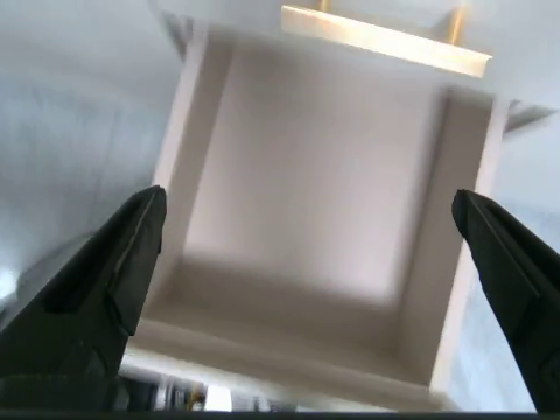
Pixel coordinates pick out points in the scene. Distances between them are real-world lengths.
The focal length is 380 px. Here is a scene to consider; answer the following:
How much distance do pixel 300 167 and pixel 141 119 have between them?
53.3 cm

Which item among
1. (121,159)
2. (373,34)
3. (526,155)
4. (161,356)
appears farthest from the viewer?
(121,159)

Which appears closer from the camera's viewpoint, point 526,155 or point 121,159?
point 526,155

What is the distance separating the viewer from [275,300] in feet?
1.726

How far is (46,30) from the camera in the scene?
424 millimetres

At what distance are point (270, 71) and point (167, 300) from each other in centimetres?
33.6

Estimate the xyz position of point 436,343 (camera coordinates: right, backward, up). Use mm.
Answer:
(166, -400, -142)

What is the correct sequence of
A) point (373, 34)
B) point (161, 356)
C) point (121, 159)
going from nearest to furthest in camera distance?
1. point (373, 34)
2. point (161, 356)
3. point (121, 159)

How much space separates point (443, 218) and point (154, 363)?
1.167 feet

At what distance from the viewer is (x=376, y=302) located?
52.2cm

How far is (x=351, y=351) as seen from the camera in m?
0.492

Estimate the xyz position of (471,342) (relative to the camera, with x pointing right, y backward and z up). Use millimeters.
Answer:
(426, -836, -294)

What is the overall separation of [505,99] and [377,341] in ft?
1.109

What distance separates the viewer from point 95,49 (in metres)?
0.446

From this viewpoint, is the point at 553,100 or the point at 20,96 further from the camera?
the point at 20,96

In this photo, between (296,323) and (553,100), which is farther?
(296,323)

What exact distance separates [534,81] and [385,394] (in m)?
0.320

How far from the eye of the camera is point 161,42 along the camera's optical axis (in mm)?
383

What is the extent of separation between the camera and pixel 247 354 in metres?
0.410

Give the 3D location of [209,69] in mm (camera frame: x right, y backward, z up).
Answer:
(-78, -423, 157)

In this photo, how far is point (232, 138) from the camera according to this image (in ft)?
1.709

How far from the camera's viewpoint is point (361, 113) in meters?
0.510

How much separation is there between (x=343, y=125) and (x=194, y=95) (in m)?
0.214
